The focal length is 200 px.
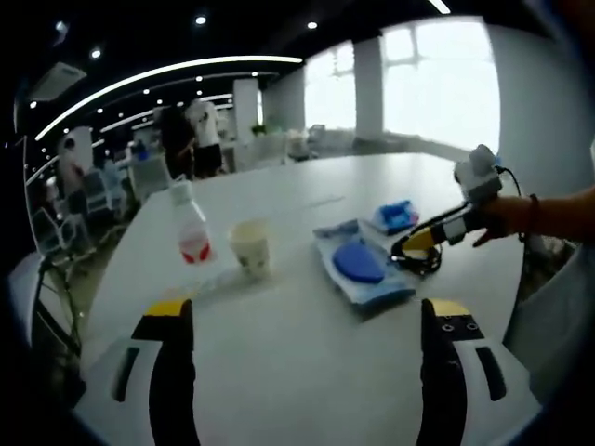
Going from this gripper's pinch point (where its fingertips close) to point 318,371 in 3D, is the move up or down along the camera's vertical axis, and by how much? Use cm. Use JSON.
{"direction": "down", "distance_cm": 11.9}

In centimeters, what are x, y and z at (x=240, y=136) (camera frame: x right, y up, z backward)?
(-180.8, 227.8, -495.8)

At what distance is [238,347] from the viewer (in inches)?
7.64

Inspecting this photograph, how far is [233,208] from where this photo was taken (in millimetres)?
573

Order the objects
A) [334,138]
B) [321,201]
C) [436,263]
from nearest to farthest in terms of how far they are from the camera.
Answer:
[436,263] < [321,201] < [334,138]

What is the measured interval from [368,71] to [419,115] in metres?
1.172

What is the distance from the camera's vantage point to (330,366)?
17.4cm

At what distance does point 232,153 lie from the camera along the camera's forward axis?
8.971 feet

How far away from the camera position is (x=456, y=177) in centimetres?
22.5

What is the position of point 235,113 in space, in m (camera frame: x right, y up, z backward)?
(-1.925, 2.880, -4.678)

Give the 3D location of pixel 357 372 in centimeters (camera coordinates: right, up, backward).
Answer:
(5.8, -17.1, -16.3)

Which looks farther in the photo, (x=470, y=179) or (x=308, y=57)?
(x=308, y=57)

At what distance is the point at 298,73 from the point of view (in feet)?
13.032

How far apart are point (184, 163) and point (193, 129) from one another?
0.446 meters

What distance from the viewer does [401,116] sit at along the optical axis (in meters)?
2.223

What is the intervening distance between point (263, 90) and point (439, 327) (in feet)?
23.173

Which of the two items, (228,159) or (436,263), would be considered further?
(228,159)

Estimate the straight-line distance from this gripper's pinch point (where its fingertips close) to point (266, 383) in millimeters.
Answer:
137

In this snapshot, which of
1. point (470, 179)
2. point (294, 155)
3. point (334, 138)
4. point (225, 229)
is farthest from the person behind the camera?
point (294, 155)

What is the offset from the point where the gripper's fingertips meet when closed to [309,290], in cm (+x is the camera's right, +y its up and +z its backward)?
(0.8, -6.0, -16.2)

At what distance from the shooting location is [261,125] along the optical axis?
3.306 meters

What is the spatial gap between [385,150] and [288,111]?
3559mm

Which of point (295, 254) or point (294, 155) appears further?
point (294, 155)

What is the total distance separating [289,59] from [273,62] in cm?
99.7

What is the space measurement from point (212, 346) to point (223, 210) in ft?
1.437

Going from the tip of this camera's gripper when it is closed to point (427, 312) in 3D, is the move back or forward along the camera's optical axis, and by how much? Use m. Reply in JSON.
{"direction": "back", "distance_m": 0.041}

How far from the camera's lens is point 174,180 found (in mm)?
1776
